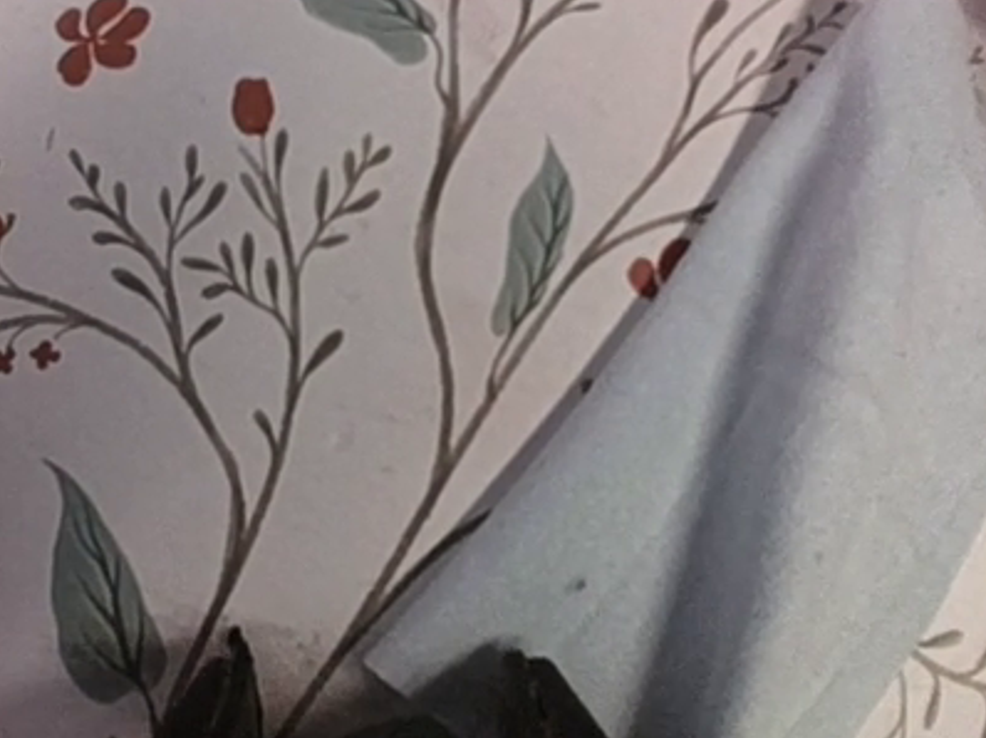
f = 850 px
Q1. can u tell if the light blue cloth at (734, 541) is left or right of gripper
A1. right

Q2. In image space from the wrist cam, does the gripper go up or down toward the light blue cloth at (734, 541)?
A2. up

